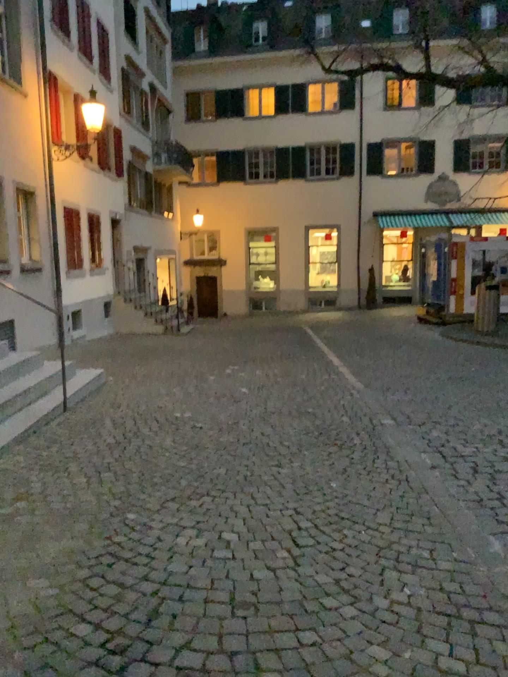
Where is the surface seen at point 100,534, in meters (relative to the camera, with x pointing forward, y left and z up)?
(3.06, 0.83, -1.10)

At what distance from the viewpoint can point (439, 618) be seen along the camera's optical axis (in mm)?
2443

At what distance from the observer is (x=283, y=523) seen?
3.29 meters

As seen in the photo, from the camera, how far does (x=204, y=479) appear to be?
399 cm

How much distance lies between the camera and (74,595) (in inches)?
96.9

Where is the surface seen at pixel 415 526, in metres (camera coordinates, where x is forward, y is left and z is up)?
(3.34, -0.96, -1.16)

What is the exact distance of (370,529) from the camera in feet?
10.8

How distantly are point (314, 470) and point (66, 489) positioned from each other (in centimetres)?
177

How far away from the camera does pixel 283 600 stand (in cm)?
250

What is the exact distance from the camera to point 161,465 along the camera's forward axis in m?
4.24

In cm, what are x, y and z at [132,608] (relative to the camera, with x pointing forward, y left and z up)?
(238, 51, -117)

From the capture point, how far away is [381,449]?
4.72 m

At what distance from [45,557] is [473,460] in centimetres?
321

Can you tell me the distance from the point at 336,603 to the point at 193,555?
0.76m

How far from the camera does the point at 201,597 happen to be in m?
2.48
